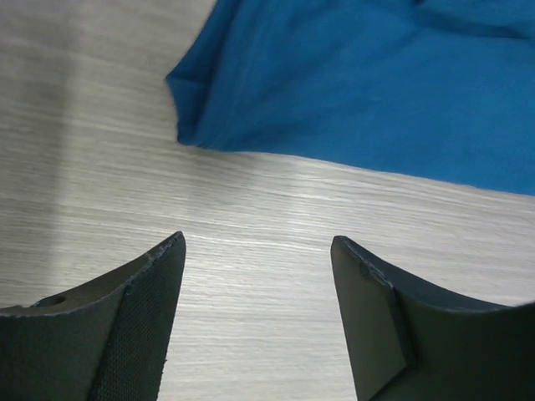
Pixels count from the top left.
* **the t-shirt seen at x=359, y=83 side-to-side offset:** Right by 0.057m.
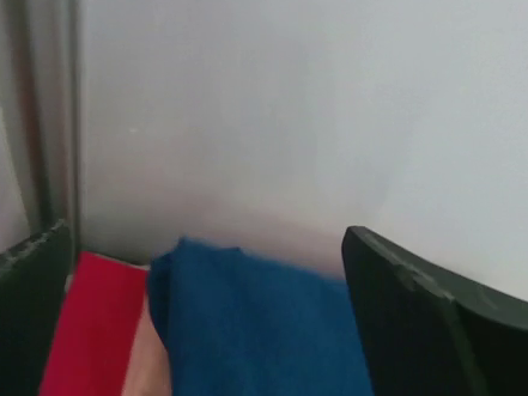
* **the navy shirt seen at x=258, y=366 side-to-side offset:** Right by 0.022m.
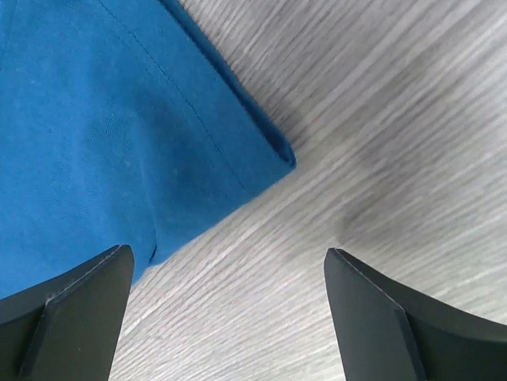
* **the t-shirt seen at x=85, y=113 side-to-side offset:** Left by 0.069m.
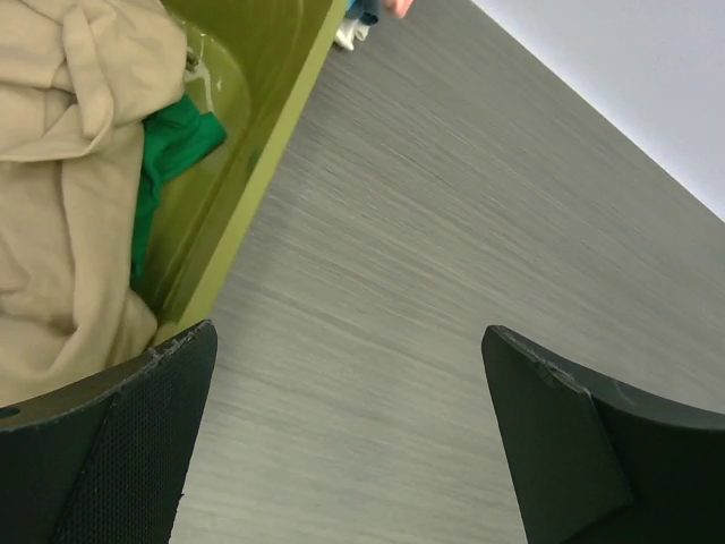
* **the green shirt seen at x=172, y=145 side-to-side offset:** Left by 0.123m.
